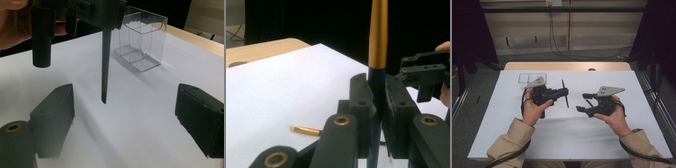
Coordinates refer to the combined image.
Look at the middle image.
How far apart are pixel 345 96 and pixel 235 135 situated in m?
0.200

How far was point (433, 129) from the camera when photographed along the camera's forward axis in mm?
58

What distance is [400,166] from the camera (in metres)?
0.273

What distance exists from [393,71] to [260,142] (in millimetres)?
1020

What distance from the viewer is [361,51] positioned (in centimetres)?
123.0

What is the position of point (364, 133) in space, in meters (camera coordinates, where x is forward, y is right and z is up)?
(0.077, 0.010, -0.019)

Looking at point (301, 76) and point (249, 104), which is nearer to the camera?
point (249, 104)

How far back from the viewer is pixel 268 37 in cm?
141.8

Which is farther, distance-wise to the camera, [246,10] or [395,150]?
[246,10]

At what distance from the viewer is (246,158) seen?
0.758 feet

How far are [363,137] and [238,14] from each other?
1842 mm

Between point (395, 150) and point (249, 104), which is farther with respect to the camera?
point (249, 104)

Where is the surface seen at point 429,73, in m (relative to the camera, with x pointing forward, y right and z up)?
(0.196, 0.095, 0.011)

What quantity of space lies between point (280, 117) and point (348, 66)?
0.852ft

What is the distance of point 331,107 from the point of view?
0.351 meters

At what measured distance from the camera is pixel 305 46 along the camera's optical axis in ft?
1.996

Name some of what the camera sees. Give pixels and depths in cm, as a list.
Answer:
- pen (378, 24): 8.2 cm

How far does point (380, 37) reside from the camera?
0.274 ft
